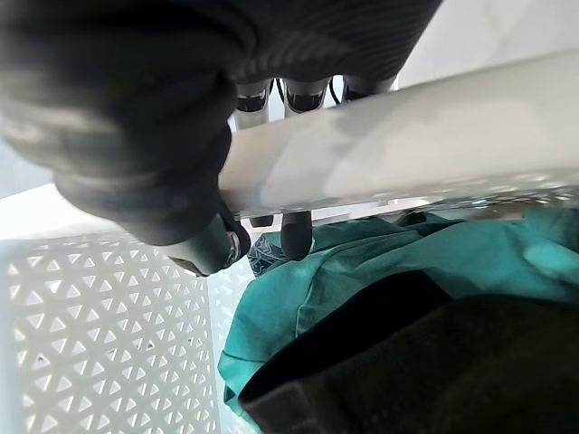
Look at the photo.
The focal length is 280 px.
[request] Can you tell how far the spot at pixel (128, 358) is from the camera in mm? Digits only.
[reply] 204
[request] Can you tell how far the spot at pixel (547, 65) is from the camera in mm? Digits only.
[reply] 65
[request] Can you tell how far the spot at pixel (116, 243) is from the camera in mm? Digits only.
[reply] 203
